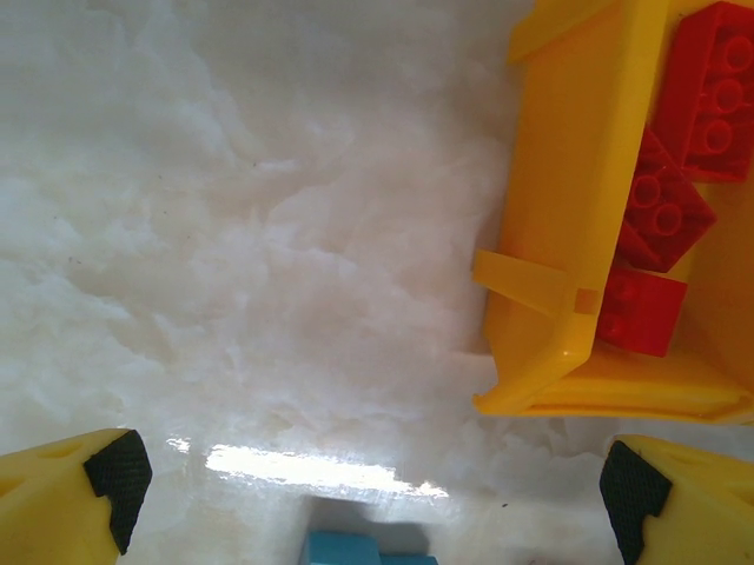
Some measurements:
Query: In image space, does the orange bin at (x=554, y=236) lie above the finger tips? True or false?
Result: true
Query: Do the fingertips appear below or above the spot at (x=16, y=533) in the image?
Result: above
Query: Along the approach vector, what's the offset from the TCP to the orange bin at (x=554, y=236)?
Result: 7.2 cm
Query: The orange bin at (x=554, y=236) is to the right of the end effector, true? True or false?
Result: true
